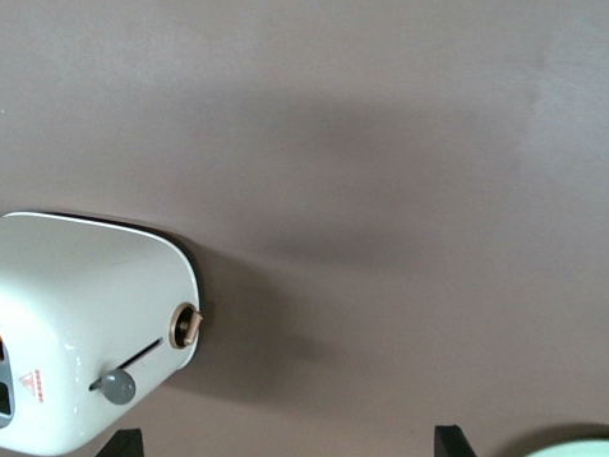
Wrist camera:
**The toaster button at pixel <112, 387> is how far from the camera? Reply in plain English.**
The z-distance from the camera to the toaster button at pixel <112, 387> is 31.8 cm.

**How wide does the hand have to open to take the toaster button at pixel <112, 387>? Reply in plain English.**
The span of the toaster button at pixel <112, 387> from edge to edge is 2.5 cm.

